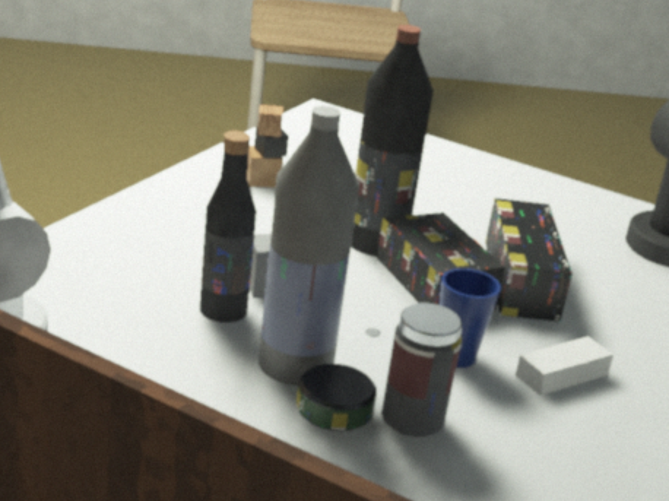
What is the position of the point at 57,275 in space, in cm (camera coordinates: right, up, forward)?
(-35.0, -3.1, 139.4)

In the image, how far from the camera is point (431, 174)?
1.82 metres

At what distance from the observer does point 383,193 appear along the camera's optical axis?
1.50m

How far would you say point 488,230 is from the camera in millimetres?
1598

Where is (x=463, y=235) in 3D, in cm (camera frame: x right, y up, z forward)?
(17.2, 1.9, 148.2)

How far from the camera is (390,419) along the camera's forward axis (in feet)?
3.87

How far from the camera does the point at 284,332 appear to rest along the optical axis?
3.980ft

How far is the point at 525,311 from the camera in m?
1.43

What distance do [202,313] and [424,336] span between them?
33.9 centimetres

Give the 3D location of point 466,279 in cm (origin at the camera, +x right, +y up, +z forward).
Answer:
(15.6, -3.5, 131.9)

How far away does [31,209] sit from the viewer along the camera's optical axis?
285.1 cm

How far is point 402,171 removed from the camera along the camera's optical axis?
4.864 ft

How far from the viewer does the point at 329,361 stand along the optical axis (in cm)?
124.8
